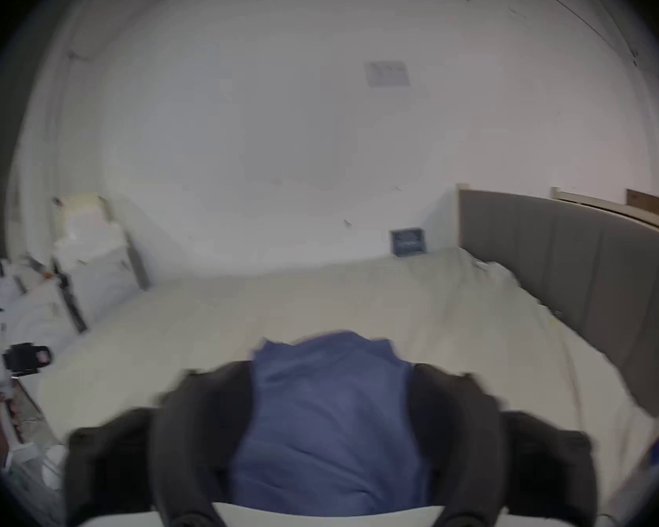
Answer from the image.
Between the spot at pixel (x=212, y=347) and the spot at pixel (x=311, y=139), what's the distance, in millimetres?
1016 mm
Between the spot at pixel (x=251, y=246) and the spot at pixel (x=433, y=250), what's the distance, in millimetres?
1029 mm
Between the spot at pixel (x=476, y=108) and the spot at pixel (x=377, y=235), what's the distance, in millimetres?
966 mm
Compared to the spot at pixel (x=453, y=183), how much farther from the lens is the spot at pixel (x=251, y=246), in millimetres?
203 mm
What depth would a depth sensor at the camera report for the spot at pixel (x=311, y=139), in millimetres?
1015 mm
